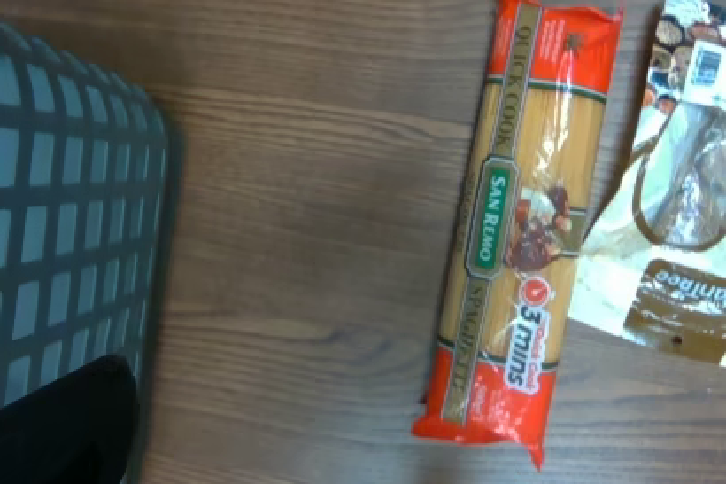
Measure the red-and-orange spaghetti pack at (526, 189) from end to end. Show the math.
Physical size ≈ 28.7 cm
Edges: (477, 442), (562, 7)
Apparent size = √((562 - 477)² + (442 - 7)²) = 443 px
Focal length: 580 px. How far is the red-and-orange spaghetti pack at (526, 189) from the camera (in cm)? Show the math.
Depth = focal length · physical size / apparent size = 580 · 28.7 / 443 = 37.6 cm
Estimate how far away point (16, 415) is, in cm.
6.9
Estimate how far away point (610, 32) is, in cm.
36.7
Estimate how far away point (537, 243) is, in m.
0.369
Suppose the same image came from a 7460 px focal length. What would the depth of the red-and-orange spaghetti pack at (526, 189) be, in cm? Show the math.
Depth = focal length · physical size / apparent size = 7460 · 28.7 / 443 = 483.3 cm
